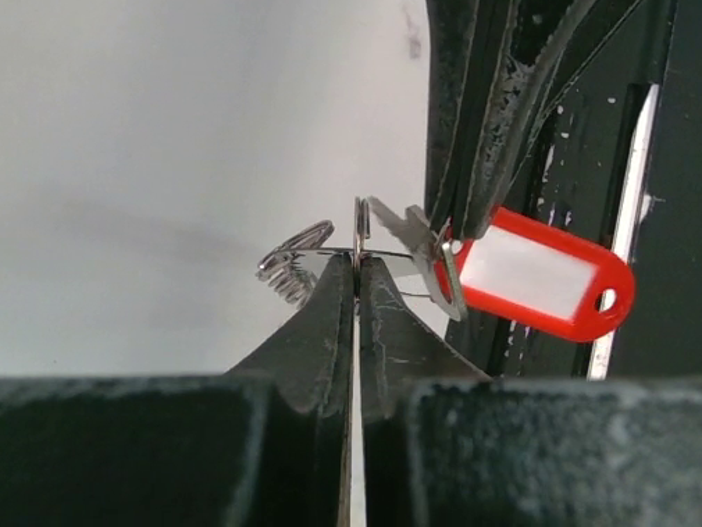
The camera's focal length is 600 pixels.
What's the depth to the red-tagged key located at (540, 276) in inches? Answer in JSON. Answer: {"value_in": 5}
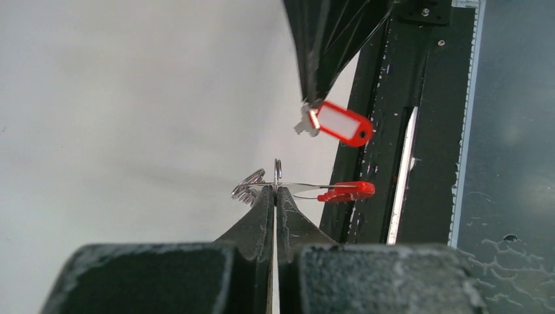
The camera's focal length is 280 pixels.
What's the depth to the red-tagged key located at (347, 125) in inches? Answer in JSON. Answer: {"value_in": 8}
